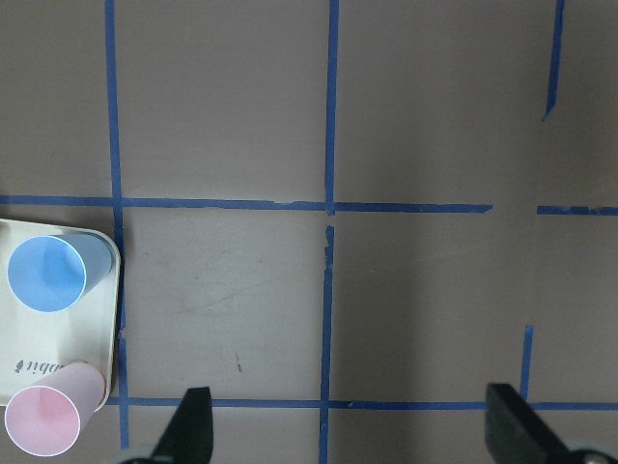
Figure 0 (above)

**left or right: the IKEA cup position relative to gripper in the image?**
Left

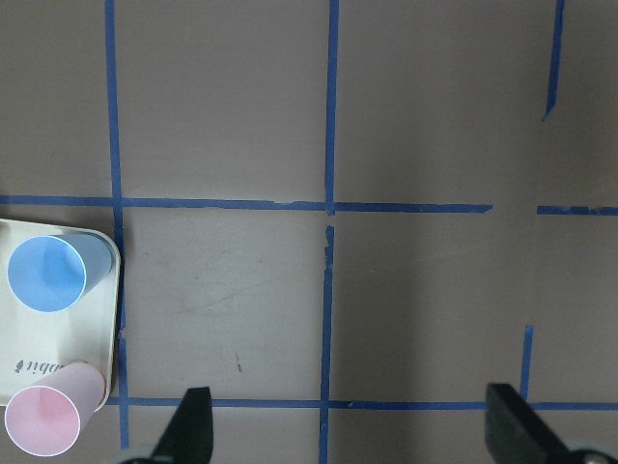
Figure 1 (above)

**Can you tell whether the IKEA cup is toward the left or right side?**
Left

